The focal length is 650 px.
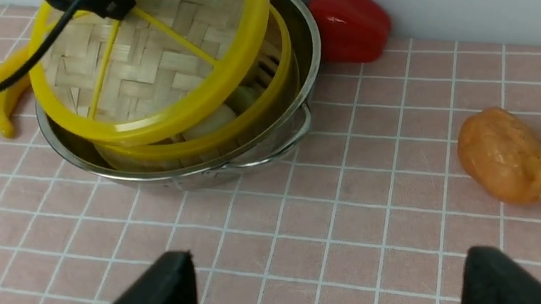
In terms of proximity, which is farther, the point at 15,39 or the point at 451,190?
the point at 15,39

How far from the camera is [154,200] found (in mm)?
635

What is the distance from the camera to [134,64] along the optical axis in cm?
53.4

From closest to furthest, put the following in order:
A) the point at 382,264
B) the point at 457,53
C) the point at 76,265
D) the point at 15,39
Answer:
the point at 382,264, the point at 76,265, the point at 457,53, the point at 15,39

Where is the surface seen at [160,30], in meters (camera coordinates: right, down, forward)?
(-0.091, -0.101, 0.537)

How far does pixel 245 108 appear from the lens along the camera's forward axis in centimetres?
56.5

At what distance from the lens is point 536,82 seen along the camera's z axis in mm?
627

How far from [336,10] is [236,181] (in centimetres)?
19.9

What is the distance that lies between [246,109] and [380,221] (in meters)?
0.155

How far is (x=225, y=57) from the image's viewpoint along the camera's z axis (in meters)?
0.508

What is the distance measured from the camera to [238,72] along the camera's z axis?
0.506m

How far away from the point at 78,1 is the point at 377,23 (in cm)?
31.9

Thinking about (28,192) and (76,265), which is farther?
(28,192)

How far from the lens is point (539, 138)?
58.8 centimetres

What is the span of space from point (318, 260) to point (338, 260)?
0.017m

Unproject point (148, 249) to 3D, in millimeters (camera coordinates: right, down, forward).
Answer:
(-111, 89, 603)

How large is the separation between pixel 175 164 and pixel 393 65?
26.0cm

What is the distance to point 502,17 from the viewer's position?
650mm

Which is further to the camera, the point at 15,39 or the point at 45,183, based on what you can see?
the point at 15,39

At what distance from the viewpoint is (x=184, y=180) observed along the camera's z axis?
0.584m

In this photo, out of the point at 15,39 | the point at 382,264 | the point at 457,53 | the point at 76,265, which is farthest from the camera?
the point at 15,39

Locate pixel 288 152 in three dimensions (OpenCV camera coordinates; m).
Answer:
(0.018, 0.001, 0.633)

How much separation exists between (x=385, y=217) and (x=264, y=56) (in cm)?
18.1
